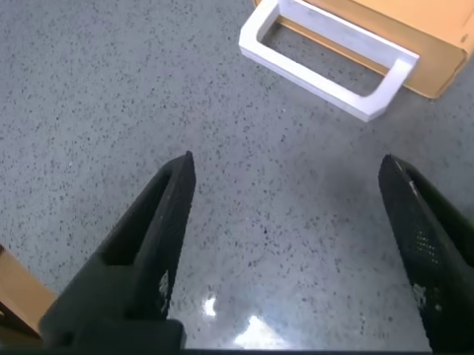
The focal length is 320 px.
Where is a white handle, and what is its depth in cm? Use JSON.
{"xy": [364, 106], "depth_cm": 25.2}
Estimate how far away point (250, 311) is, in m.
0.276
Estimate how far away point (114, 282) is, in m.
0.072
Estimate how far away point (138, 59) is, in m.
0.349
